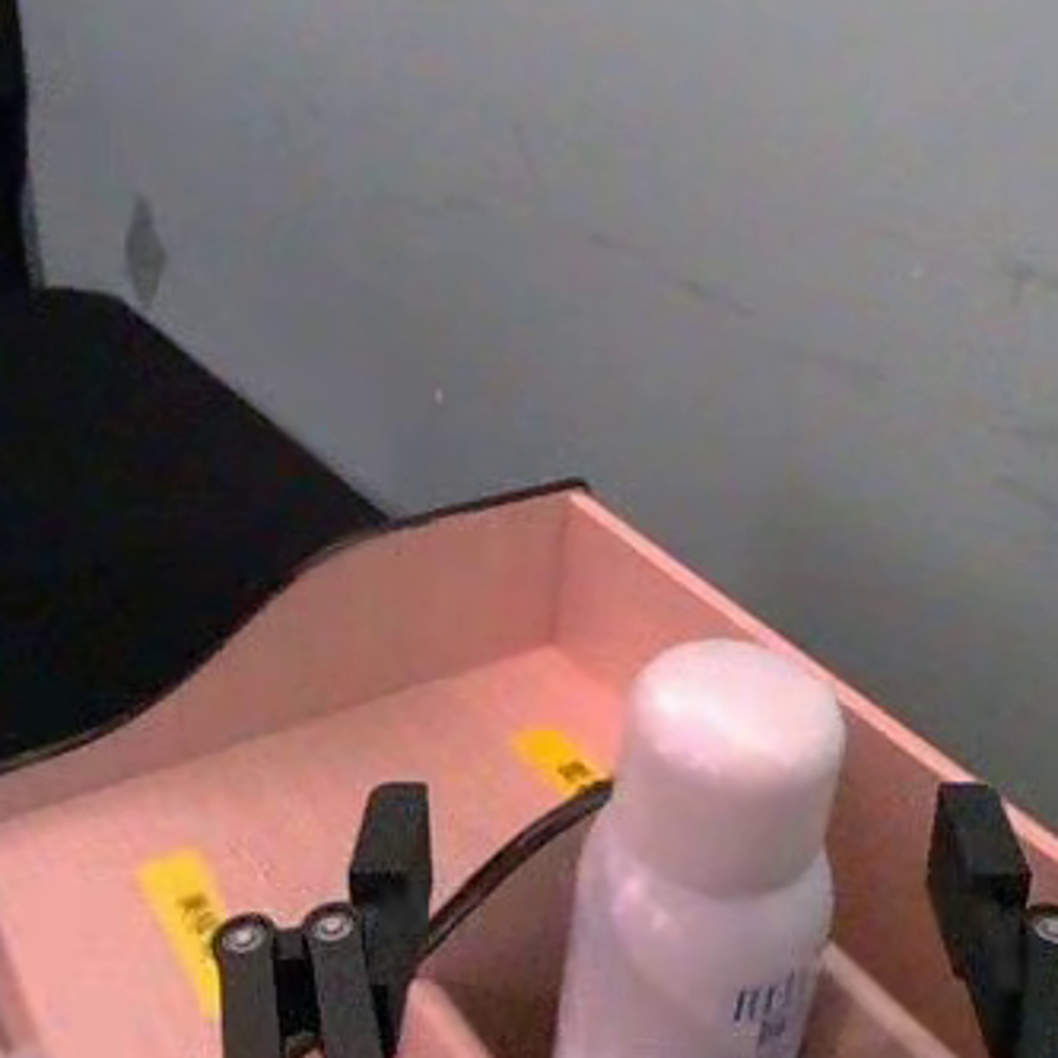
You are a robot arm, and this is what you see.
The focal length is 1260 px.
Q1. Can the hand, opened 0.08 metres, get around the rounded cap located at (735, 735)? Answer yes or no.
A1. yes

